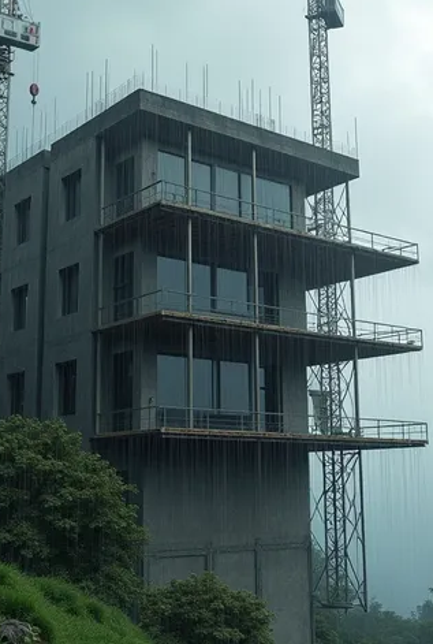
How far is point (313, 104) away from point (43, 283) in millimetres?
30203

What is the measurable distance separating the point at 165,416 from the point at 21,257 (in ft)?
38.0

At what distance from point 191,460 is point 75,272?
29.7 ft

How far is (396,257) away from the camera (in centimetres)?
3611

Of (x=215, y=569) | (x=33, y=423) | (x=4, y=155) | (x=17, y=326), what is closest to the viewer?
(x=33, y=423)

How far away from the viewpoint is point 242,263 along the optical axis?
34.1 metres

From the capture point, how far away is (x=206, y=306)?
1268 inches

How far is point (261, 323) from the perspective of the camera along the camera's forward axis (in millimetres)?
32253

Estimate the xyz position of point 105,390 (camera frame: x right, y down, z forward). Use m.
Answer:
(-4.16, 2.57, 31.02)

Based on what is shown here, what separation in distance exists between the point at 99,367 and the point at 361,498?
51.3 feet

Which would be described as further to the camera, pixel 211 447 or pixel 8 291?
pixel 8 291

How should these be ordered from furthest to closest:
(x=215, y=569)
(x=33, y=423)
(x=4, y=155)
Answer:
(x=4, y=155) > (x=215, y=569) > (x=33, y=423)

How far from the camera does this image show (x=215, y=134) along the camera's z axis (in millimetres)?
32204

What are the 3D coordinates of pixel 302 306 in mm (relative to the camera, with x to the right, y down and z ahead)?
(3651, -635, 35384)

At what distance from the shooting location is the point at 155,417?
2915 centimetres

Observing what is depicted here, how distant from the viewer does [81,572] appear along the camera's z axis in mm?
21371

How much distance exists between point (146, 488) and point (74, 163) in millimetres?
13690

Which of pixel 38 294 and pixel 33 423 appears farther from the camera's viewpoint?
pixel 38 294

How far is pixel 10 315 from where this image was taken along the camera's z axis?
121 feet

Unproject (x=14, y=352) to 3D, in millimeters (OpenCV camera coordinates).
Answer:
(-8871, 1318, 36158)

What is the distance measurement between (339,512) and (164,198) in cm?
1974

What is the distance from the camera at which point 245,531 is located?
3136 cm
